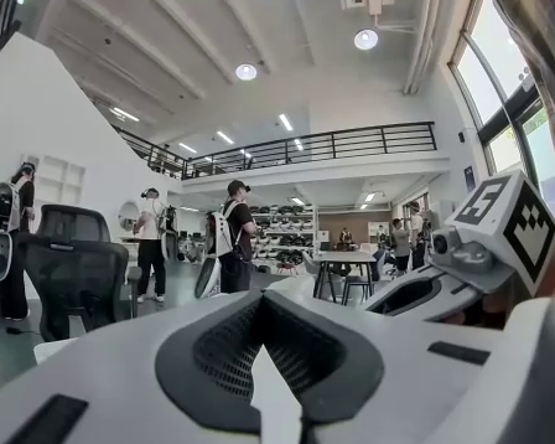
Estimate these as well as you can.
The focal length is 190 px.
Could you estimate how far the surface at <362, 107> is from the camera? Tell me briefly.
Maybe 4.23 meters.
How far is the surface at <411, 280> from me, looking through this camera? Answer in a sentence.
The surface at <411, 280> sits about 0.17 meters away.
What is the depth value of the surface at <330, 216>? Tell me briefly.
7.88 meters, roughly.
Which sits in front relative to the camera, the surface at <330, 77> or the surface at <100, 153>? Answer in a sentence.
The surface at <100, 153> is nearer the lens.
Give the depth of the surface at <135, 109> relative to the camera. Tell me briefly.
4.84 meters.
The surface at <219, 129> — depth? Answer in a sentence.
The depth is 5.58 meters.
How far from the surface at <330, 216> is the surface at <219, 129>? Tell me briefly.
Roughly 5.54 meters in a straight line.
